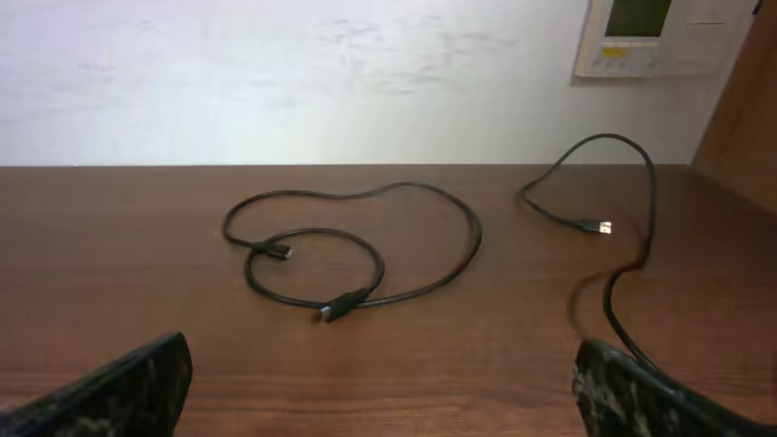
<question>Looking at the gripper, is the plug at pixel (338, 307) off to its left or its right?
1. right
2. left</question>
<answer>2</answer>
<question>Robot self-check: advance 14 centimetres in gripper direction; still short of the plug at pixel (338, 307)?
1. No
2. Yes</question>
<answer>2</answer>
